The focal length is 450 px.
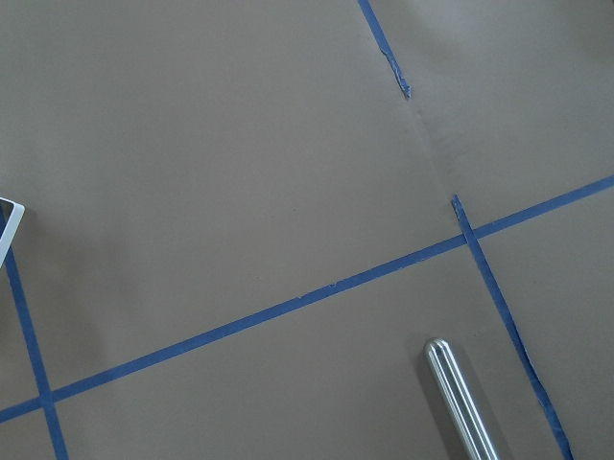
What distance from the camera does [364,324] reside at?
15.60 inches

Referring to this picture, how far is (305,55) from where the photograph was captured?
1.457ft

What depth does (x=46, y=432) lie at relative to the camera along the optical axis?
378 mm

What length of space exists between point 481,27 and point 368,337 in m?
0.330

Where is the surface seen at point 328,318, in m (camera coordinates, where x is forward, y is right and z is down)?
(0.397, 0.019, 0.077)

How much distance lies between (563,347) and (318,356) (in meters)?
0.217

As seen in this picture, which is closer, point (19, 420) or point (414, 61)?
point (19, 420)

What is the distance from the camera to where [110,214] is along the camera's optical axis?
413 millimetres

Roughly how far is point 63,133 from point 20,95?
0.062m

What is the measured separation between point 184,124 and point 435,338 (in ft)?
1.003

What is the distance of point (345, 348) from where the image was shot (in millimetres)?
392

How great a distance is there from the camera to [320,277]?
404mm

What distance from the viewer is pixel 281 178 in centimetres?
42.0

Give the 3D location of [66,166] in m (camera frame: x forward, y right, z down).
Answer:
(0.421, -0.227, -0.063)

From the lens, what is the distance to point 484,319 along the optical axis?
39.8 centimetres

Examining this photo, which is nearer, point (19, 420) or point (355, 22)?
point (19, 420)

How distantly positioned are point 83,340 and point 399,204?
30.8cm

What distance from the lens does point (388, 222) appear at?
0.413 meters

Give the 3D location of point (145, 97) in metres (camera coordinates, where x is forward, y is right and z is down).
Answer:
(0.434, -0.158, -0.132)

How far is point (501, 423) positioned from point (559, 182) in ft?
0.744

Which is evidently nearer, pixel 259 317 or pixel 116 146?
pixel 259 317
